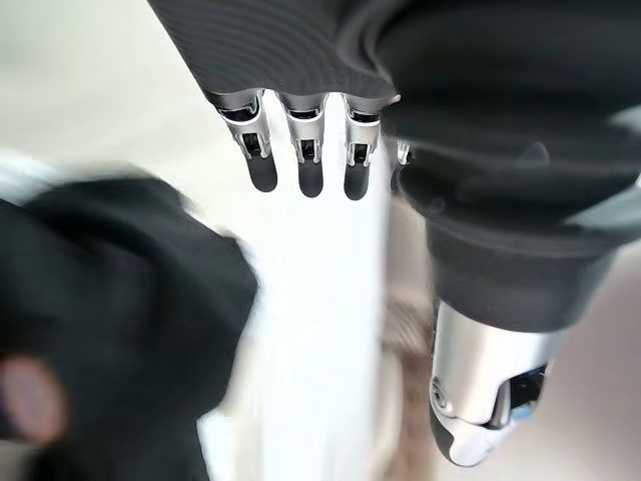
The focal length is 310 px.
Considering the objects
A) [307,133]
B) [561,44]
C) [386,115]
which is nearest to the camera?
[561,44]

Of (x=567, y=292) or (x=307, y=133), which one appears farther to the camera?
(x=307, y=133)

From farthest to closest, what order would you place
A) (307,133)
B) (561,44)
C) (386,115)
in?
(307,133) → (386,115) → (561,44)

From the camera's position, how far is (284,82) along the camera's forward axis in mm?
80

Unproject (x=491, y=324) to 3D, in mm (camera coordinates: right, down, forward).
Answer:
(33, 13, 66)

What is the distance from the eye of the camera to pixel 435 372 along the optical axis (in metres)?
0.09

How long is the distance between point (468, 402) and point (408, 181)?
0.06 m

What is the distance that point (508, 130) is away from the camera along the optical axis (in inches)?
1.86

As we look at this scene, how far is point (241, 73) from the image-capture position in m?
0.08

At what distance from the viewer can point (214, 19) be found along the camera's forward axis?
64 mm

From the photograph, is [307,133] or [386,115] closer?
[386,115]

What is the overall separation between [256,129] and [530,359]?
0.423 feet

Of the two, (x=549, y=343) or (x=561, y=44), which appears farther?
(x=549, y=343)

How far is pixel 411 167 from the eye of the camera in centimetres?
6.7

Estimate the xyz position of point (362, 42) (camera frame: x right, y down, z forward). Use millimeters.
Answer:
(5, -39, 57)

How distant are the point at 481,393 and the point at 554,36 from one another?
0.07 metres

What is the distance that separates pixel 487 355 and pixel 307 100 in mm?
108

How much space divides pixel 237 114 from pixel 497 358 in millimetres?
121

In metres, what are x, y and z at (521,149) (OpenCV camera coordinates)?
(0.028, -0.017, 0.048)

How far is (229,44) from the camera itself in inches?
2.76

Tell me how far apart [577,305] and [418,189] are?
1.45 inches

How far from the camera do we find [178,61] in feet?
1.13

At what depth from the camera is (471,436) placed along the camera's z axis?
0.282 feet
